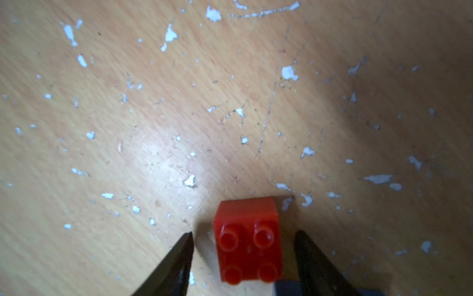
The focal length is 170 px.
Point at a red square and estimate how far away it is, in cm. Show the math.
Location: (247, 219)
Endpoints: (216, 244), (280, 238)
Size in the image = √((280 - 216)² + (244 - 238)²) = 64 px
Real size ≈ 3.0 cm
Distance from the camera = focal length · real size / size in the image = 170 · 3.0 / 64 = 8.0 cm
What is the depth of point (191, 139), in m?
0.10
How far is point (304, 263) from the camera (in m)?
0.09
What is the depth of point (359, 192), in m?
0.09
